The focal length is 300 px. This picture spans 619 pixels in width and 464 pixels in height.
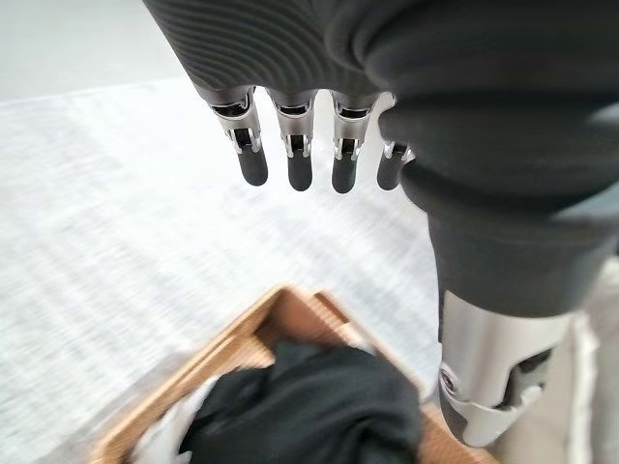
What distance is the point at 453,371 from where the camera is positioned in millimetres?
91

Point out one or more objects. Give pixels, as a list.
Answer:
- basket (199, 371)

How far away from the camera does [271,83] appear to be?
8.5 cm

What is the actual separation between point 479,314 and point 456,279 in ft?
0.035

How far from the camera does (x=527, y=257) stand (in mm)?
61

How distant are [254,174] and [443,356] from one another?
0.430 feet

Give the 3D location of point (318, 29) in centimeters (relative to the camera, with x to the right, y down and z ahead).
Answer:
(0.1, -4.7, 6.5)

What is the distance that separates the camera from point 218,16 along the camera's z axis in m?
0.067

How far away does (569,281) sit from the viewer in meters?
0.062

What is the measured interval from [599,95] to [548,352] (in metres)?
0.059

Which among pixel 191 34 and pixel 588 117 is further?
pixel 191 34

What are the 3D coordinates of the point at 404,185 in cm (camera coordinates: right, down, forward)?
(2.1, -1.5, 7.2)

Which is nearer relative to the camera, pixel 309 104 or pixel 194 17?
pixel 194 17

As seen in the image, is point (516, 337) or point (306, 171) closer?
point (516, 337)

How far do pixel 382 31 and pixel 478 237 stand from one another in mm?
44

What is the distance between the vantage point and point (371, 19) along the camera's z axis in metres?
0.053

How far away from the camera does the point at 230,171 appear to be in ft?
2.557

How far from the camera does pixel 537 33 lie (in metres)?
0.041
